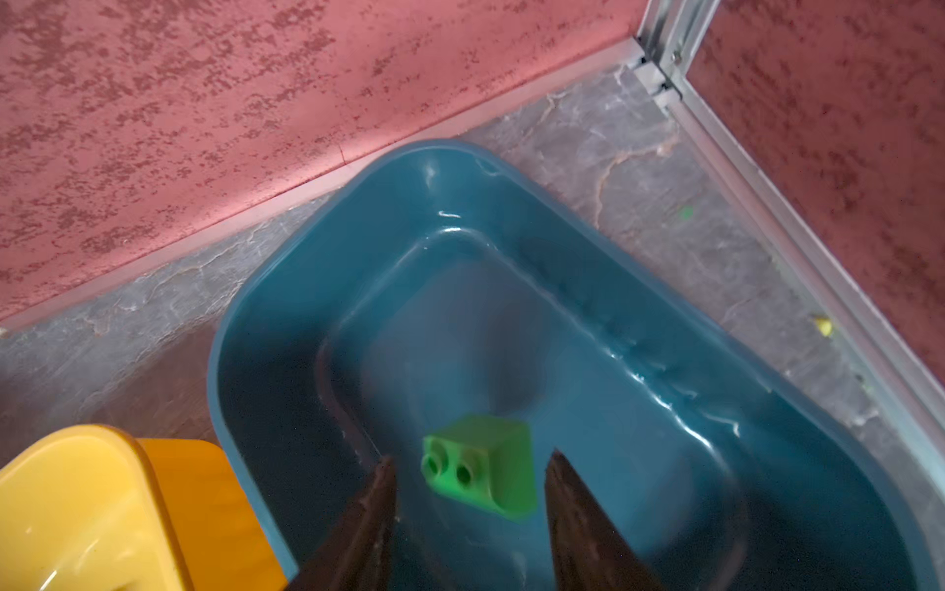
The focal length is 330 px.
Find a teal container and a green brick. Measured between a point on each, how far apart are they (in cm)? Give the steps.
Teal container: at (444, 300), depth ≈ 20.1 cm
Green brick: at (477, 469), depth ≈ 11.7 cm
Offset across the image ≈ 5.5 cm
Depth offset = 20.1 - 11.7 = 8.4 cm
Distance = √(offset across the image² + depth offset²) = √(5.5² + 8.4²) = 10.0 cm
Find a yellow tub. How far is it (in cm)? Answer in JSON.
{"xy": [123, 511], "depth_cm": 19.2}
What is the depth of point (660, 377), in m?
0.161
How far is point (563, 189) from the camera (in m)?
0.217
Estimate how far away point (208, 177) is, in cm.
24.5
